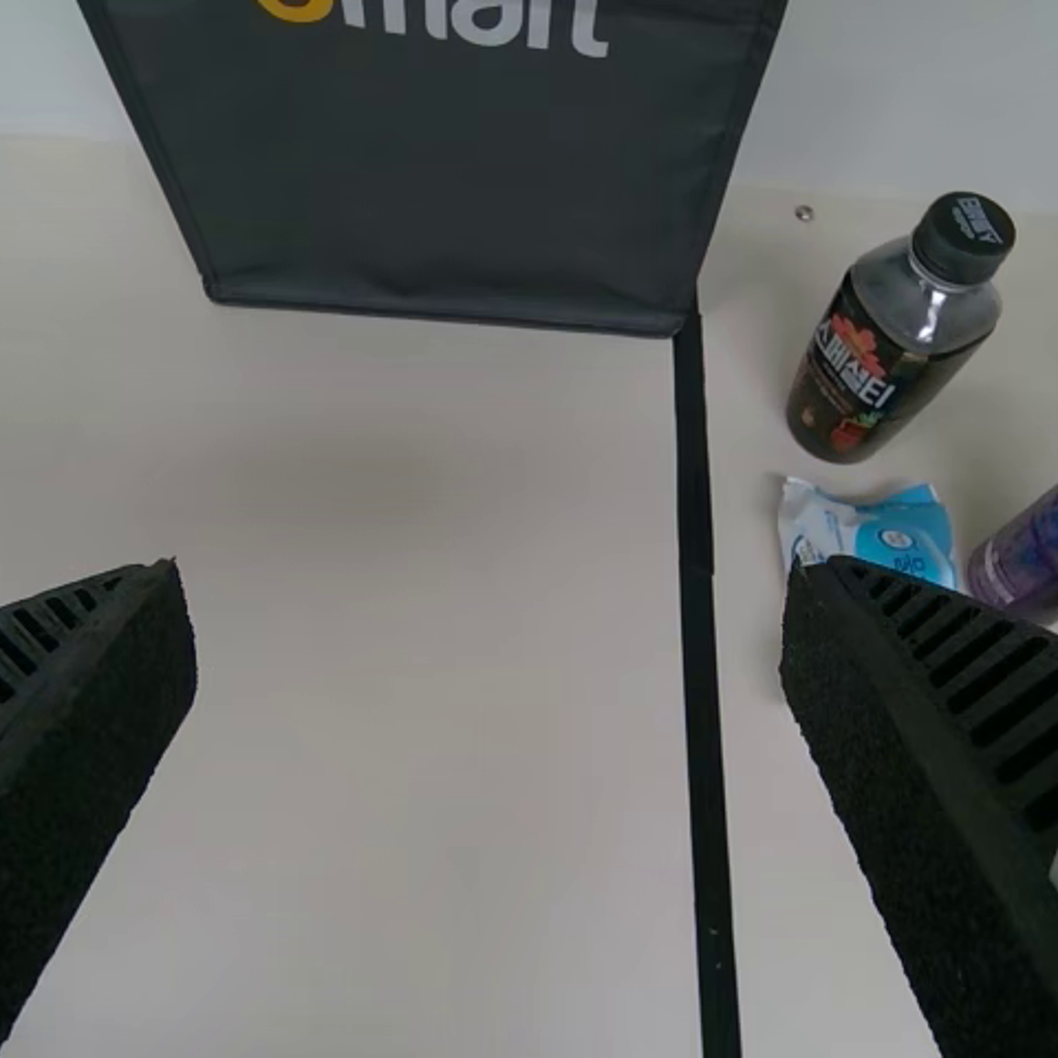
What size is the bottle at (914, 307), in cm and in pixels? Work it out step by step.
Real span ≈ 16.1 cm
Edge pixels: (796, 437), (1004, 209)
Span in pixels = √((1004 - 796)² + (437 - 209)²) = 309 px
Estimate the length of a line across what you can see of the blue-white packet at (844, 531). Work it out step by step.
Real span ≈ 8.7 cm
Edge pixels: (778, 528), (952, 537)
Span in pixels = √((952 - 778)² + (537 - 528)²) = 174 px
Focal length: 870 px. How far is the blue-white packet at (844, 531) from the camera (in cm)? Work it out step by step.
Distance = focal length · real span / span in pixels = 870 · 8.7 / 174 = 43.5 cm
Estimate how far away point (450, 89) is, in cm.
39.1
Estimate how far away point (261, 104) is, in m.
0.40
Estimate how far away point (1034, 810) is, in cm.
7.0
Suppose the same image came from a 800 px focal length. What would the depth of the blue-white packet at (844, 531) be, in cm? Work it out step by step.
Distance = focal length · real span / span in pixels = 800 · 8.7 / 174 = 40.0 cm
